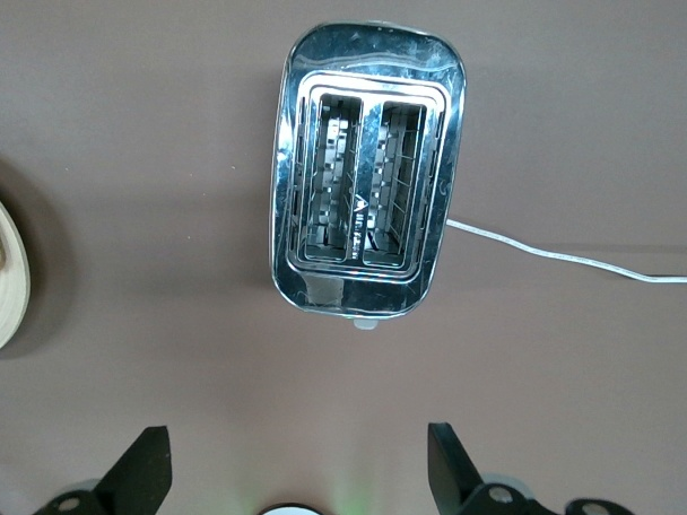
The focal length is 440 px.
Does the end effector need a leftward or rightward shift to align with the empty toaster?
Right.
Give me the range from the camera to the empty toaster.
Around 0.374 metres.
